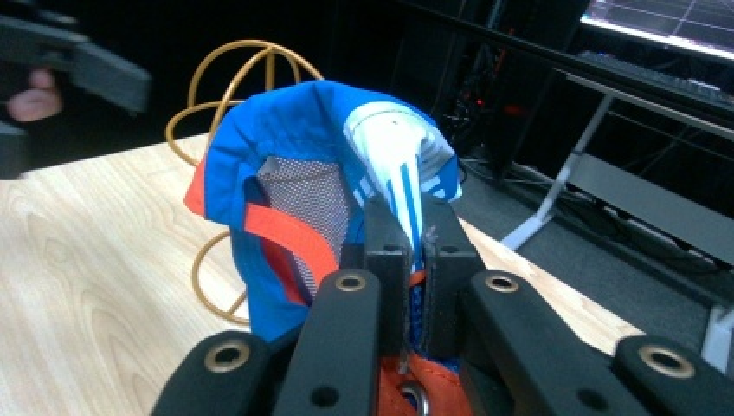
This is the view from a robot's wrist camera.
<question>For the lit screen @ (667, 23) and point (303, 191), how much farther from the camera is the first? In inches, please.</question>
<answer>Close to 43.1 inches.</answer>
<question>How far away from the viewer does point (179, 28) sit? In inches, please.</question>
<answer>48.7 inches or so.</answer>
<question>From the camera's viewpoint, is point (644, 283) closer in than point (80, 326)? (yes/no)</question>
<answer>no</answer>
<question>Could you estimate how far point (120, 68) is from the camera? In inches, please.</question>
<answer>It's about 8.3 inches away.</answer>
<question>Point (570, 42) is further than point (103, 236) by how much? In inches, please.</question>
<answer>38.5 inches behind.</answer>
